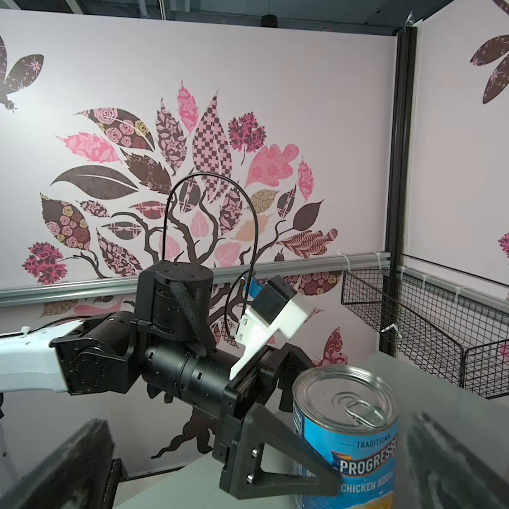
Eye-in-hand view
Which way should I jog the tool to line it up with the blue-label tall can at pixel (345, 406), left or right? right
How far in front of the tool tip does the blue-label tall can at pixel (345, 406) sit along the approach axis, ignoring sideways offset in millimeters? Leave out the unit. 101
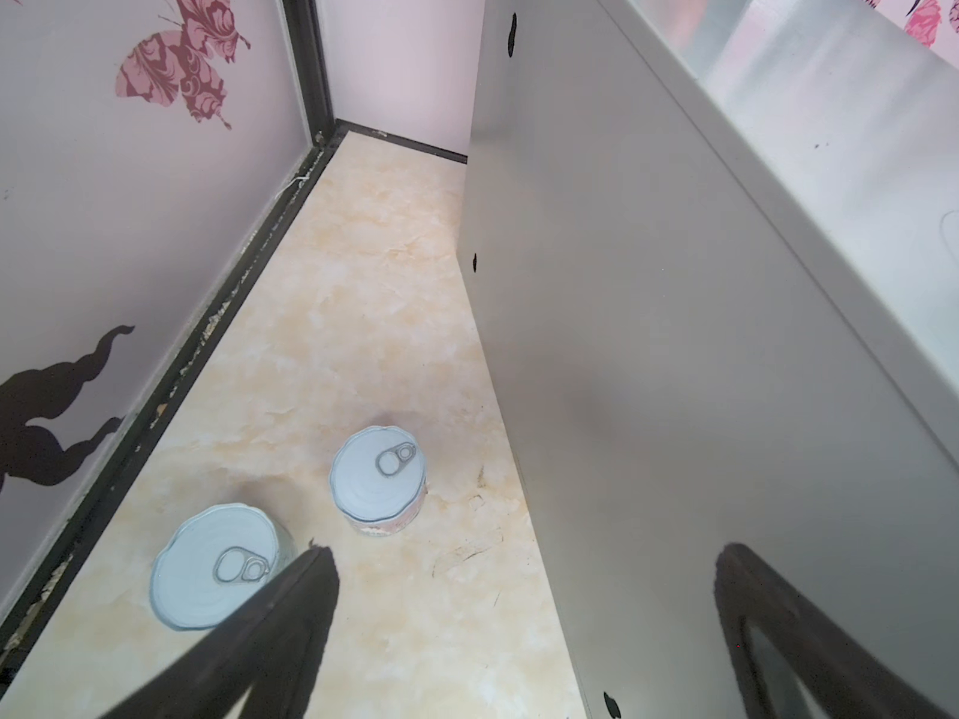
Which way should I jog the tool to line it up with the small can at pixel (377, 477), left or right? left
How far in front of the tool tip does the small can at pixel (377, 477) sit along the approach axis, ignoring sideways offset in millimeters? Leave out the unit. 183
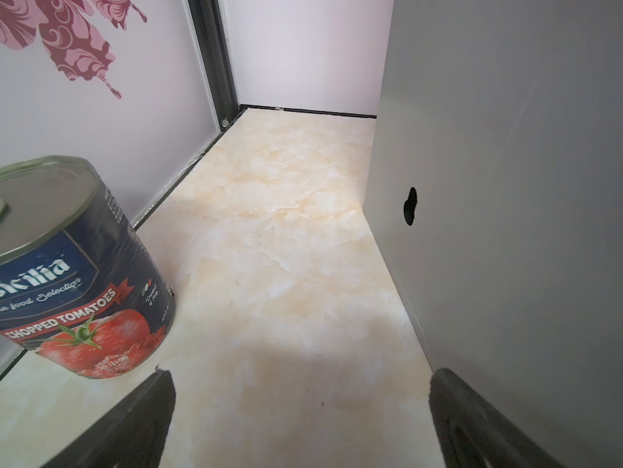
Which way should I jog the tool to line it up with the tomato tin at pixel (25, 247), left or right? left
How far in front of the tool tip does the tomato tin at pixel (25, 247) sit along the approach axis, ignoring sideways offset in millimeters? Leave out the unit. 32
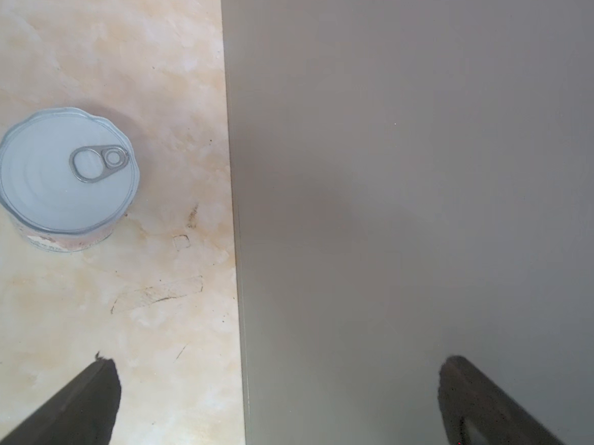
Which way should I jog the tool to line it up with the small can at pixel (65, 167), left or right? left
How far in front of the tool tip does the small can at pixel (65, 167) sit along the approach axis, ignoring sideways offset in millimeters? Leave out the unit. 121
